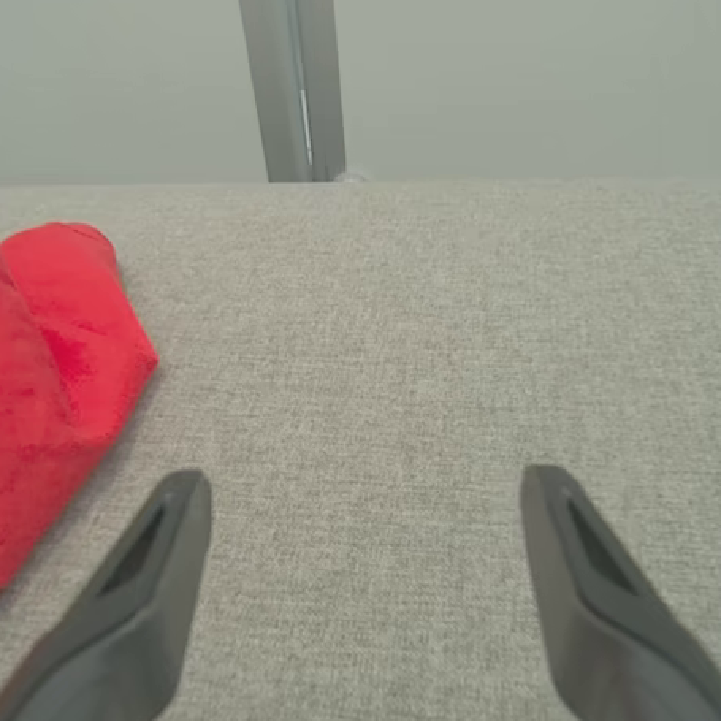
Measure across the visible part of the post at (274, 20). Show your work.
Real size ≈ 7.4 cm
Edges: (242, 23), (335, 16)
Apparent size = √((335 - 242)² + (23 - 16)²) = 93 px
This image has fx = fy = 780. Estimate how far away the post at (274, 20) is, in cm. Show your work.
Distance from the camera = focal length · real size / apparent size = 780 · 7.4 / 93 = 62.1 cm
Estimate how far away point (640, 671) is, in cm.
7.5
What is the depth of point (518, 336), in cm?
24.9
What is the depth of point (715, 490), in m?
0.19
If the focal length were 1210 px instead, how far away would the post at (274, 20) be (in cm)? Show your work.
Distance from the camera = focal length · real size / apparent size = 1210 · 7.4 / 93 = 96.3 cm
